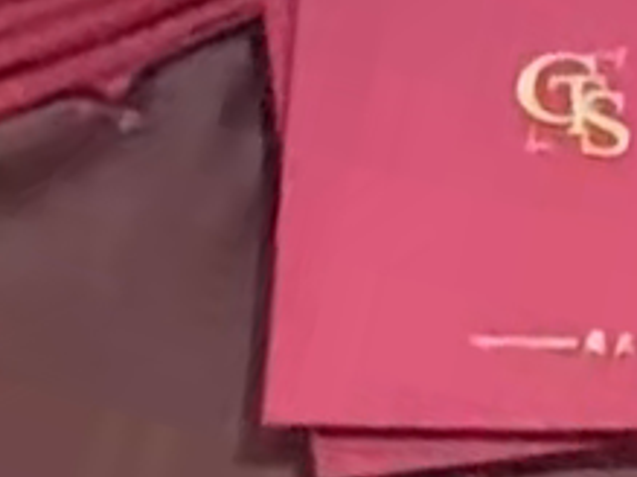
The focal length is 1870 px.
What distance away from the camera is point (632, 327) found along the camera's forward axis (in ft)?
1.411

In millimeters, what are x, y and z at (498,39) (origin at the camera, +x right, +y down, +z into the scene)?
(45, -50, 469)

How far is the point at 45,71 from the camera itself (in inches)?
19.61

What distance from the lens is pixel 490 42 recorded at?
46.9 cm

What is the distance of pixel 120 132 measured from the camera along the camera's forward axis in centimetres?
50.0

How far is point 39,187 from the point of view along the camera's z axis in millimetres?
501

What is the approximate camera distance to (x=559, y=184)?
0.449 metres

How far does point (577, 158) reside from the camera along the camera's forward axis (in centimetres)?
45.2

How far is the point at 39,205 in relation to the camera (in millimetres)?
501

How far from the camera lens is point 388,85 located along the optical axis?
46.3 centimetres
